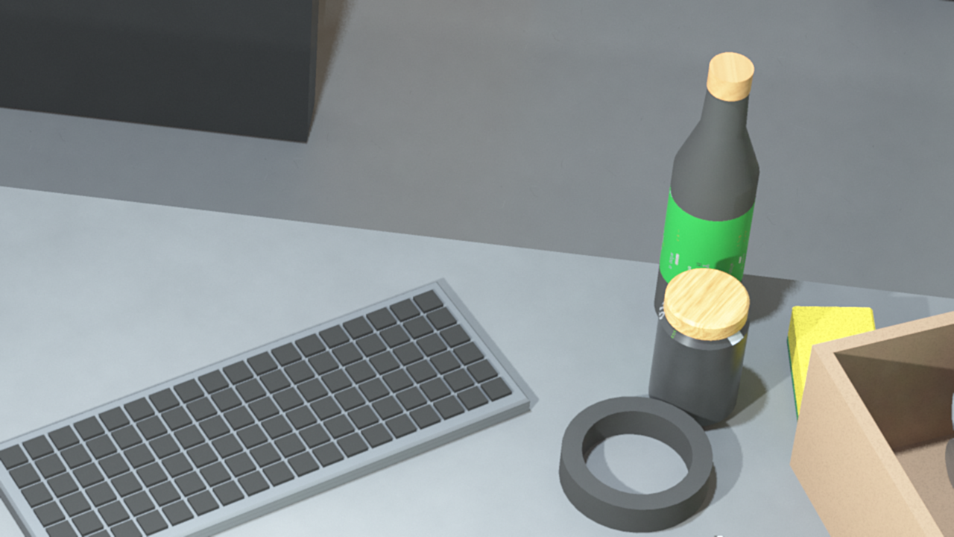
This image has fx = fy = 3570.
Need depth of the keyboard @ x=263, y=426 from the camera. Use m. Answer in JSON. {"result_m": 2.44}
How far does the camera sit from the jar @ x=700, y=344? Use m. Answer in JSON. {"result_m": 2.42}
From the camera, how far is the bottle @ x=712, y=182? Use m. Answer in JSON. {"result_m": 2.44}
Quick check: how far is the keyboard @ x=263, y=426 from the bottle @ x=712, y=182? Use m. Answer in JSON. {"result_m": 0.35}
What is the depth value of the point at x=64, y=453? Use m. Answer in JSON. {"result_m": 2.41}
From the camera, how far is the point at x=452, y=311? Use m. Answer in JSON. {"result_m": 2.53}
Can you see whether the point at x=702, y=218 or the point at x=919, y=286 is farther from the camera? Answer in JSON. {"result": "point at x=919, y=286"}
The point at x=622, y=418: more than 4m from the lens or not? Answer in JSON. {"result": false}
